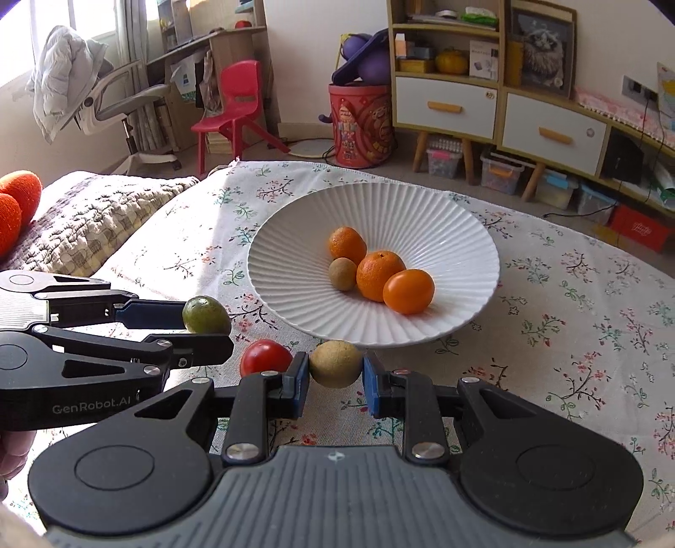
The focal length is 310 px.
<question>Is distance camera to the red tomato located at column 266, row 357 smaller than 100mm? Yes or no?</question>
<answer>No</answer>
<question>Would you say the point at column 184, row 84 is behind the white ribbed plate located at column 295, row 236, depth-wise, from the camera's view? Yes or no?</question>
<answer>Yes</answer>
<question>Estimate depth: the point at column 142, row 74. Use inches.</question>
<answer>54.5</answer>
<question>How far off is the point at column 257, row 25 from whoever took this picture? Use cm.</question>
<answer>122.7</answer>
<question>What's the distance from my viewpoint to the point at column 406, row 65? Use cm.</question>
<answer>88.8</answer>
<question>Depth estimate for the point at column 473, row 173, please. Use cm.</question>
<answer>107.1</answer>
